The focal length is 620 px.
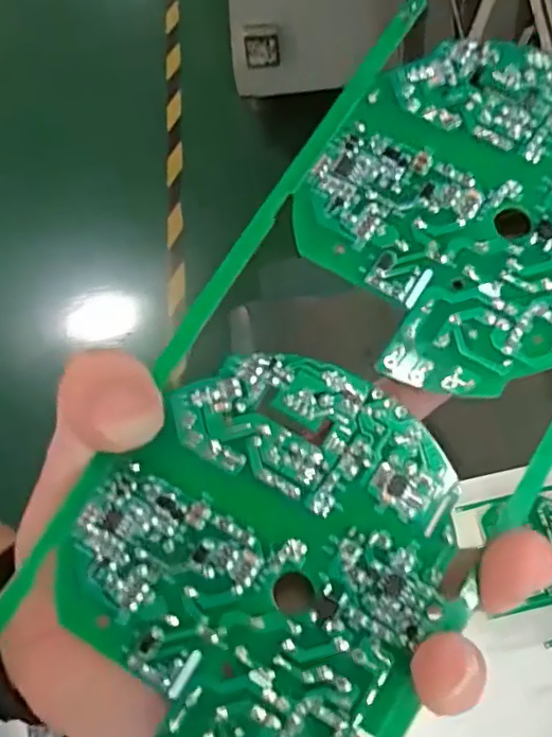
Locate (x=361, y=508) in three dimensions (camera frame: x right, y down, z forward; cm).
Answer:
(2.0, 3.2, 13.9)

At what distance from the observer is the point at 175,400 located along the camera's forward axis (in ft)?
0.504

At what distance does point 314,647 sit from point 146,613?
0.039m

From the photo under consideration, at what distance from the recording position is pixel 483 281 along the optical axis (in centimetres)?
14.9

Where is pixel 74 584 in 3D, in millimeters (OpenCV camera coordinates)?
(-46, 51, 147)

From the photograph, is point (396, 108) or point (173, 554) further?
point (396, 108)

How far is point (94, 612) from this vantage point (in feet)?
0.473

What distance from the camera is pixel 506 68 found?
0.554ft

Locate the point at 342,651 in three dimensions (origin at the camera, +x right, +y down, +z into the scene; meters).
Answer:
(0.015, 0.063, 0.132)

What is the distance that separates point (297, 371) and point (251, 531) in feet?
0.128

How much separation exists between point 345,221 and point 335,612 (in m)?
0.096

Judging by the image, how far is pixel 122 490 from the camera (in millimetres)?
150

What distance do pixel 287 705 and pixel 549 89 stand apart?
0.549 feet

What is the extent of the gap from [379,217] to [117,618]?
11.5cm

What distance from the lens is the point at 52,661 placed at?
0.550 feet

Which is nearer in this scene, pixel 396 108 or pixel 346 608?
pixel 346 608

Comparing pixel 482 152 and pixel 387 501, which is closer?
pixel 387 501

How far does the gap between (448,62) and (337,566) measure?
0.137 metres

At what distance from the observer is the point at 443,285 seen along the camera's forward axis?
0.152m

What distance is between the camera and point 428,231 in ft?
0.513

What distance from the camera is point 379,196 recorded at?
161mm
